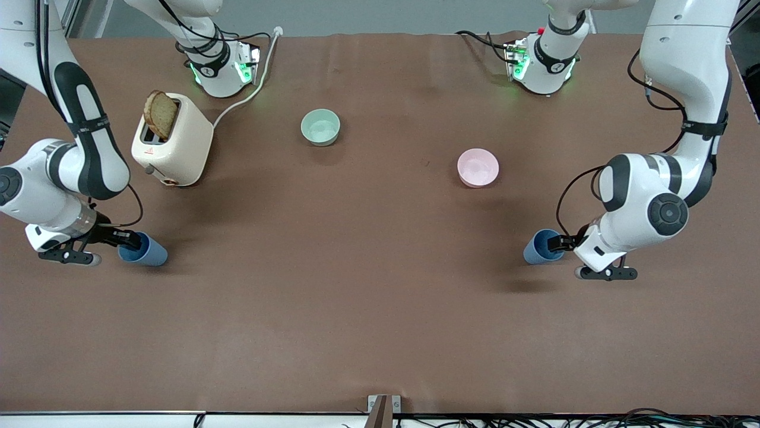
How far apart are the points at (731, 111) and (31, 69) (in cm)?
179.8
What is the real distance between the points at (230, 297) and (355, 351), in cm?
37.4
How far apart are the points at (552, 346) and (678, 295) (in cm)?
37.4
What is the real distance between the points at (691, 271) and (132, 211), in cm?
159.4
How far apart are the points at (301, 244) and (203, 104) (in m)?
0.599
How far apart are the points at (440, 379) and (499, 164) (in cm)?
62.2
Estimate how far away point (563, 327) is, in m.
1.019
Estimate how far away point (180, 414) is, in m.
0.972
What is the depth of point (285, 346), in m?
1.022
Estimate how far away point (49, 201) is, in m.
0.747
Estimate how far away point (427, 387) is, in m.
0.977
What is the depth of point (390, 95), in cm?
128.1
